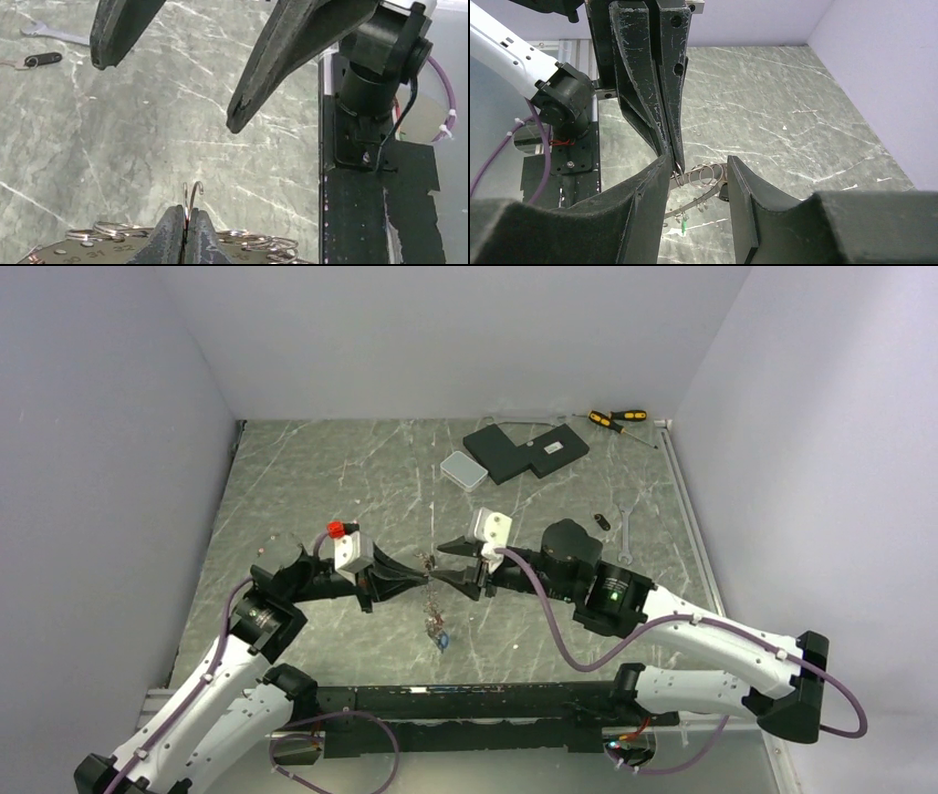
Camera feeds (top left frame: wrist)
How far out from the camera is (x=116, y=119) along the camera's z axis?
0.554 meters

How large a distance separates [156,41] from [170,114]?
0.493ft

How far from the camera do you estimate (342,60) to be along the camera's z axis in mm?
639

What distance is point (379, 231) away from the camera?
46.5 centimetres

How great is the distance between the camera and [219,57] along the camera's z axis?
646mm

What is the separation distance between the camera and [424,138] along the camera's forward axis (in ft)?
1.824

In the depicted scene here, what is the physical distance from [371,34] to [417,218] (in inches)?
7.49

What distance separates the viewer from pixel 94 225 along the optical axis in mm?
449

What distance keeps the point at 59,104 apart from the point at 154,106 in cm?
11.7

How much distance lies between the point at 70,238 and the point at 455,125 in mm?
461

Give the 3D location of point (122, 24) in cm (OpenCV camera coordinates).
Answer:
(-3.0, -2.9, 12.6)

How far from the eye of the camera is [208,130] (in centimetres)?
55.0

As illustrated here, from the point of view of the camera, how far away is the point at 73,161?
19.87 inches

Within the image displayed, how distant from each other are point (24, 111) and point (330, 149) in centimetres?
36.6

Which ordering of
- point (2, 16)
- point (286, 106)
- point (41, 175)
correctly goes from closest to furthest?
point (41, 175) → point (286, 106) → point (2, 16)

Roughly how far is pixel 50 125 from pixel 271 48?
0.479 meters

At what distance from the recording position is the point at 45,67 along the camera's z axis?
61.1cm

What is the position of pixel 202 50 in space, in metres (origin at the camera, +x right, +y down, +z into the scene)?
(-0.045, -0.111, 0.654)

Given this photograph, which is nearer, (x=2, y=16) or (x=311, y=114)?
(x=311, y=114)

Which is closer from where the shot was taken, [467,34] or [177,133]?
[177,133]

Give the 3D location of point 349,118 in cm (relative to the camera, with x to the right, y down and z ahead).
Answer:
(13.5, -1.6, 55.4)

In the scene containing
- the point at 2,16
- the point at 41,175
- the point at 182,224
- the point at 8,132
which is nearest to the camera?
the point at 182,224

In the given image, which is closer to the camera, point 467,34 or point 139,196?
point 139,196
